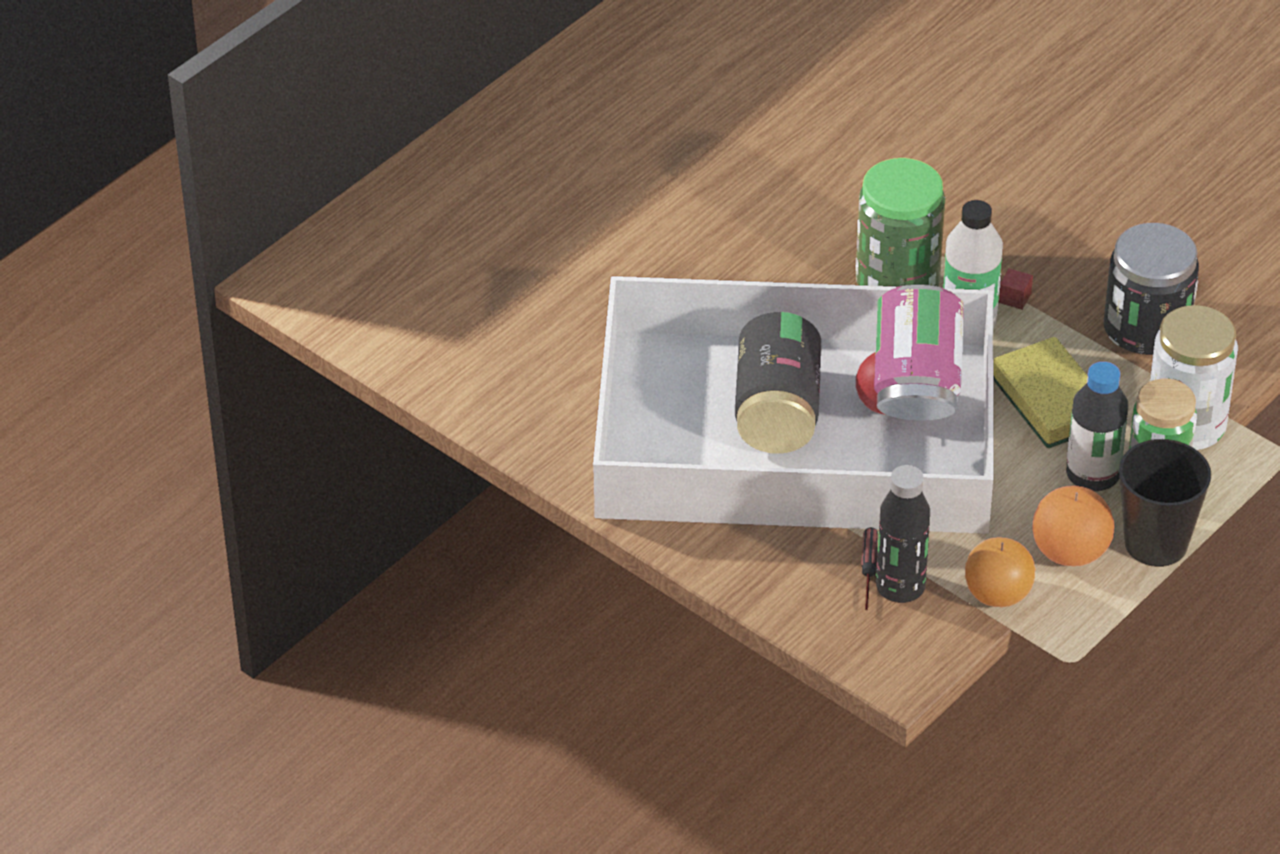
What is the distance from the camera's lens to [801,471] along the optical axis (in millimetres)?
3733

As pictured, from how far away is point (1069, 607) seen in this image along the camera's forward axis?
3710 mm

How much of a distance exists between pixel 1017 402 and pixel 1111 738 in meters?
0.64

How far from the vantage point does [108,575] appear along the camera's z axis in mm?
4566

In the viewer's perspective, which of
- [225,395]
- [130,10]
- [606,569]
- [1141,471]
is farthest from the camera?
[130,10]

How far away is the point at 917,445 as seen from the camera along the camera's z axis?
12.651 feet

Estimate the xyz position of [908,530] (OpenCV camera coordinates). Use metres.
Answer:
(0.249, 0.096, 3.643)

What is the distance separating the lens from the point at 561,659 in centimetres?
447.1

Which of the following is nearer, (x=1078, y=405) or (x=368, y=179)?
(x=1078, y=405)

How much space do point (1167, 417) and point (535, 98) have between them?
0.87 m

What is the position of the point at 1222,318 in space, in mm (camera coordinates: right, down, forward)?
(563, -105, 3794)

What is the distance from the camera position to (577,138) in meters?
4.18

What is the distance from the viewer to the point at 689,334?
3967 millimetres

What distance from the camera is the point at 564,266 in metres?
4.04

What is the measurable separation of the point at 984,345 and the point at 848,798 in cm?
63.4

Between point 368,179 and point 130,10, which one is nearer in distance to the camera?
point 368,179

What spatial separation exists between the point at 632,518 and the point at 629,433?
113 millimetres
